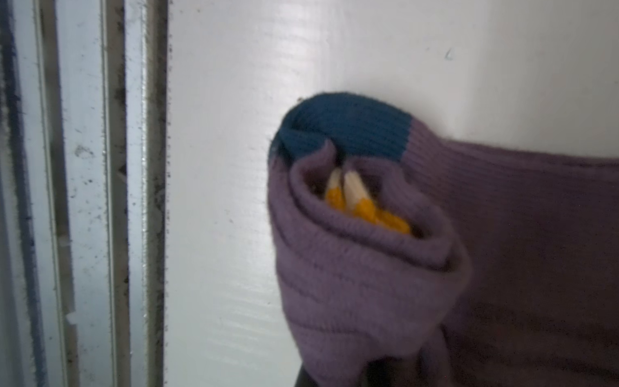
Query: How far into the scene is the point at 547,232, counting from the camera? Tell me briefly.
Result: I'd estimate 3.1 inches.
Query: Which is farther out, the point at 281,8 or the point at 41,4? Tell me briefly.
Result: The point at 41,4, it's more distant.
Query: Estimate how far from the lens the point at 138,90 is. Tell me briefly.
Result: About 4.5 inches.
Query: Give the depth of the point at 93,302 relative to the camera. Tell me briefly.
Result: 5.5 inches or so.
